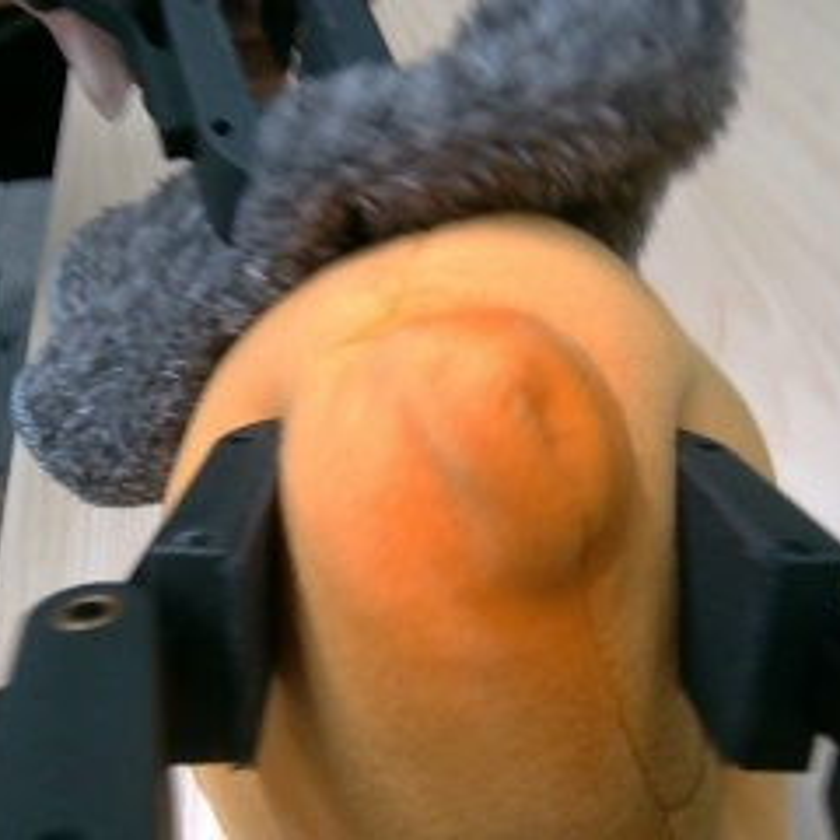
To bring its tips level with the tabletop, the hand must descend 0.098 m.
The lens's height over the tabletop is 0.190 m.
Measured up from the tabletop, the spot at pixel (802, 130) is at 0.000 m.
